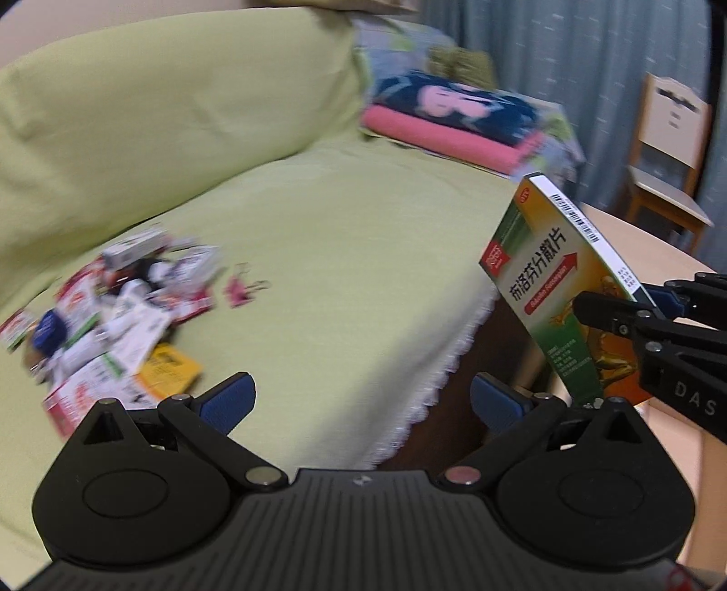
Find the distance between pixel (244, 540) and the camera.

About 4 cm

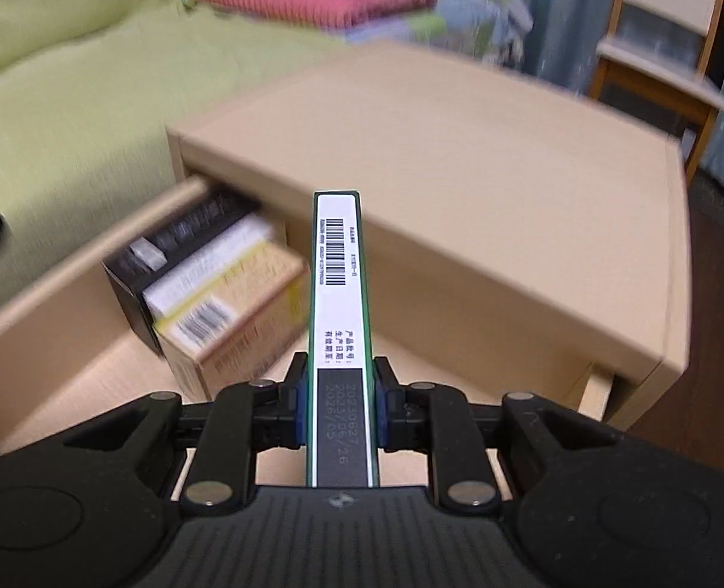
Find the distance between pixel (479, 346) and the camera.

About 25 cm

